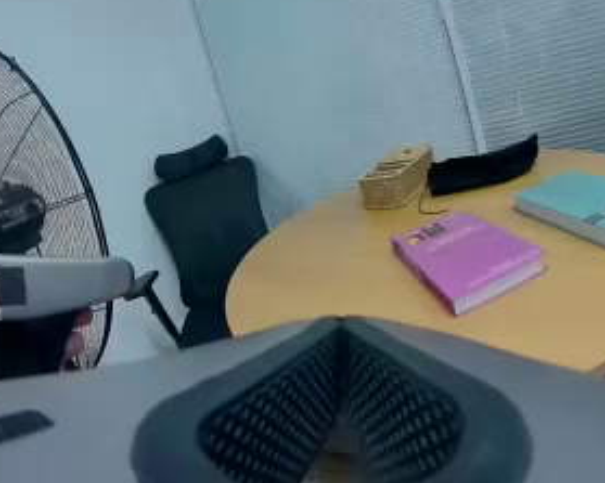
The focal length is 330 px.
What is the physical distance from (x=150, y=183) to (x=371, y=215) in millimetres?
988

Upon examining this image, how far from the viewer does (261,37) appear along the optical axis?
1.146 metres

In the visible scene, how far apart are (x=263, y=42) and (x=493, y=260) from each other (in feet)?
3.876

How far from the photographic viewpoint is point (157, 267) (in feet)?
4.581

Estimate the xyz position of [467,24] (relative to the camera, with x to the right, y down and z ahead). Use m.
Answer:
(0.529, -0.678, 0.809)

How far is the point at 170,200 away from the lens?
1.354 metres

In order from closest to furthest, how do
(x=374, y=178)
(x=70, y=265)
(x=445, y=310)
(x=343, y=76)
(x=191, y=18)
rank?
1. (x=70, y=265)
2. (x=445, y=310)
3. (x=374, y=178)
4. (x=343, y=76)
5. (x=191, y=18)

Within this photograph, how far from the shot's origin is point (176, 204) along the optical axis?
1360 millimetres

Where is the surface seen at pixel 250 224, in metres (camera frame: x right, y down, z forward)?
(-0.220, -0.069, 1.413)

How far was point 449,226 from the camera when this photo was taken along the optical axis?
1.844ft

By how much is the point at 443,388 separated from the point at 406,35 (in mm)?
1140

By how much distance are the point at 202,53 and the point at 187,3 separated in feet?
0.815

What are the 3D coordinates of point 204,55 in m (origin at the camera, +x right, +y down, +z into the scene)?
(-0.469, -0.810, 1.305)

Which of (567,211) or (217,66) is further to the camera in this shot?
(217,66)

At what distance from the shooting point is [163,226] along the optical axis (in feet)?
4.485

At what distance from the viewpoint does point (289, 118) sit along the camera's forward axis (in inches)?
49.81

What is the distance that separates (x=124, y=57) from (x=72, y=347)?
143.1 cm

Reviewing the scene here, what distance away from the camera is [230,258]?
4.581ft

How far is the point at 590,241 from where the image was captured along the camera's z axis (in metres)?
0.398

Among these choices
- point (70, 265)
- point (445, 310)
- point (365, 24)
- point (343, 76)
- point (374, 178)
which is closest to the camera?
point (70, 265)

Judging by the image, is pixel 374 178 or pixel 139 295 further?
pixel 139 295

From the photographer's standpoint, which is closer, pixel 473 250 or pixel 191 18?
pixel 473 250

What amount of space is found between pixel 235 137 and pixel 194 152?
0.204 m
